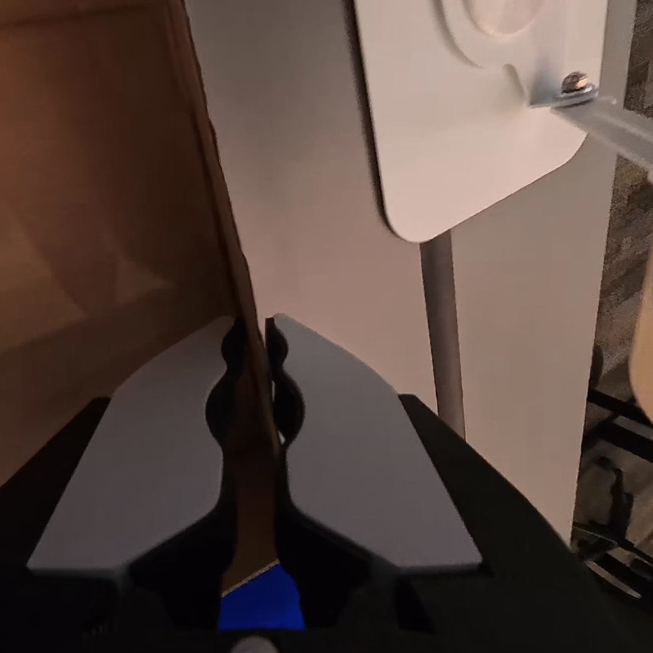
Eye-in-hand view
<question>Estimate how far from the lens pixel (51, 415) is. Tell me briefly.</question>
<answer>The camera is separated from pixel (51, 415) by 12.0 cm.</answer>
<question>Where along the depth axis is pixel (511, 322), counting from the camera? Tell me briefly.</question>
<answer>The distance from the camera to pixel (511, 322) is 35.2 cm.</answer>
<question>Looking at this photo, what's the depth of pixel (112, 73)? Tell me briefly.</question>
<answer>Pixel (112, 73) is at a depth of 10.2 cm.</answer>
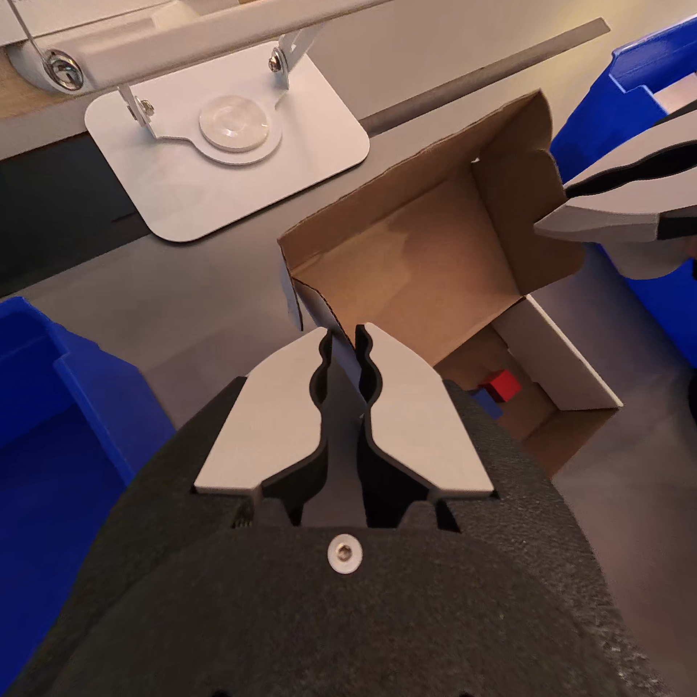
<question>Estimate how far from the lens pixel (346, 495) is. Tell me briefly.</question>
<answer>The camera is separated from pixel (346, 495) by 22.6 cm.</answer>
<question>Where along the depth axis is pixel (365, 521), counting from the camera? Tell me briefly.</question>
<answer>The distance from the camera to pixel (365, 521) is 22.4 cm.</answer>
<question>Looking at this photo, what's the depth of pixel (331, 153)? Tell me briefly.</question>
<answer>Pixel (331, 153) is at a depth of 28.7 cm.</answer>
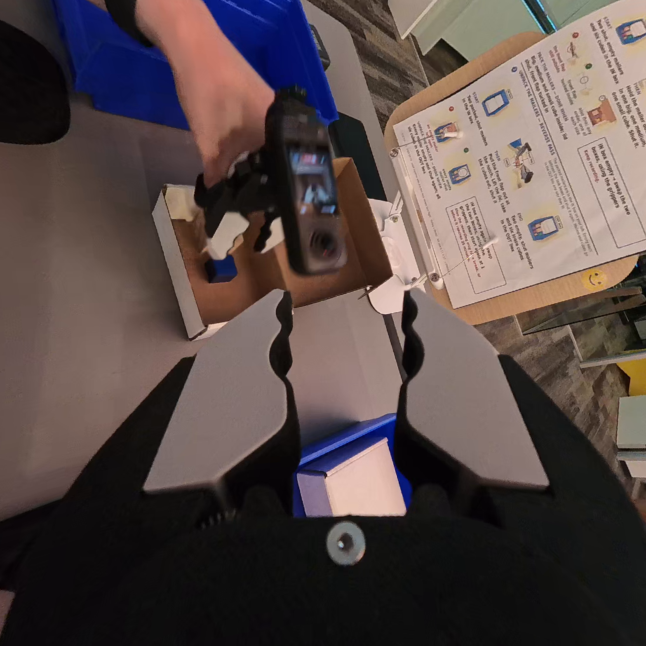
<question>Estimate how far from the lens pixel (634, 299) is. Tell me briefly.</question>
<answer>The camera is separated from pixel (634, 299) by 269.8 cm.</answer>
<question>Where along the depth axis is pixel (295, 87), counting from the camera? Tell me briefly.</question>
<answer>The distance from the camera to pixel (295, 87) is 22.6 cm.</answer>
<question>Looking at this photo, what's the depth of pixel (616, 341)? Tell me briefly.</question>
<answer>Pixel (616, 341) is at a depth of 435.6 cm.</answer>
